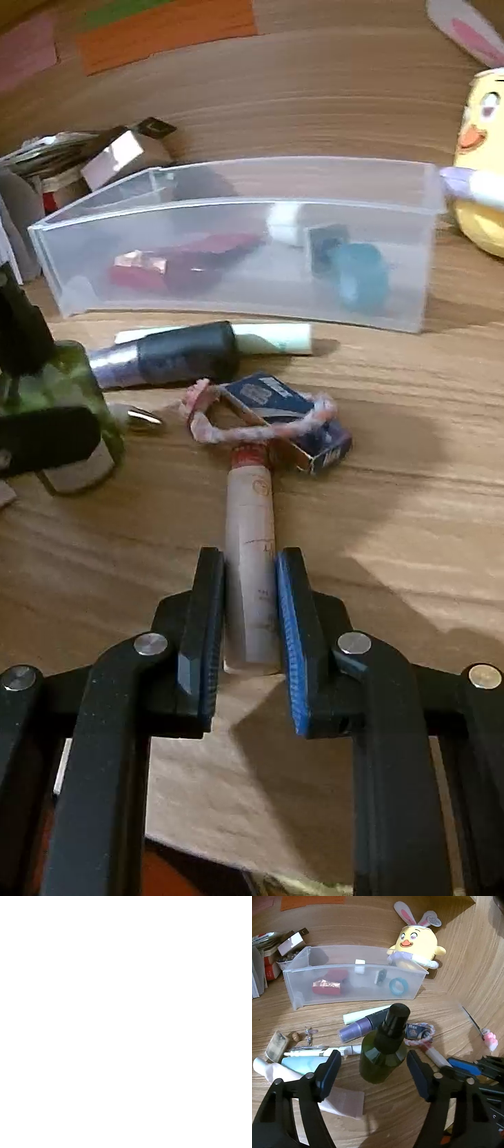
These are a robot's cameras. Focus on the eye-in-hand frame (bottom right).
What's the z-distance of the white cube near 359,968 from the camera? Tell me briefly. Maybe 6.6 inches.
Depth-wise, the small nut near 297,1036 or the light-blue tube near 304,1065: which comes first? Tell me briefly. Closer: the light-blue tube
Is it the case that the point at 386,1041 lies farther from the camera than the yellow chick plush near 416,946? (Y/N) N
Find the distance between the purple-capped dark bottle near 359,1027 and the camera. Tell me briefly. Its depth is about 6.1 inches.
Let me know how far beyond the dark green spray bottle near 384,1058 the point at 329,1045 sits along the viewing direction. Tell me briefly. Roughly 2.3 inches.
